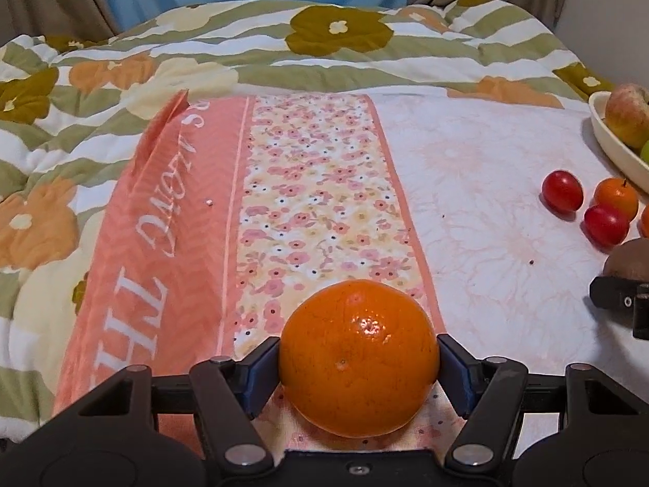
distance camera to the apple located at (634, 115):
29.1 centimeters
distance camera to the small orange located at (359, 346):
12.3 centimeters
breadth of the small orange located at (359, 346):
5.7 centimeters
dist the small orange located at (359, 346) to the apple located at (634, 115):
36.1 centimeters
